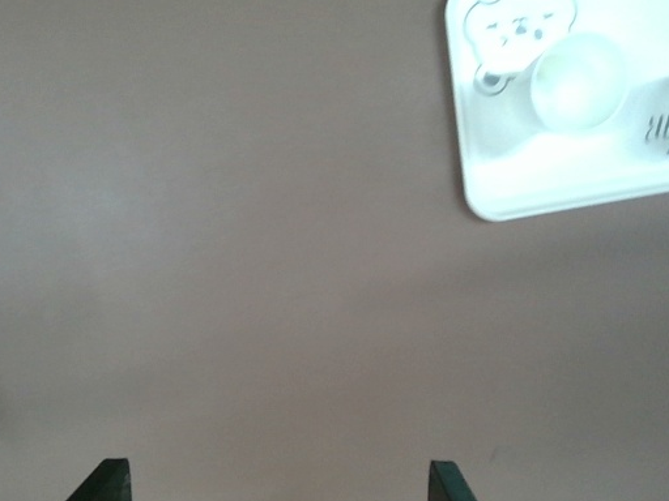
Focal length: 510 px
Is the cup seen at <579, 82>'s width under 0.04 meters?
no
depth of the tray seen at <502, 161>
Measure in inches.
19.1 inches
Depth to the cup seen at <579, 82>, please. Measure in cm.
47.1 centimeters
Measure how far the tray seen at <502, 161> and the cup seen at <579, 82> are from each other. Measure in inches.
3.9 inches
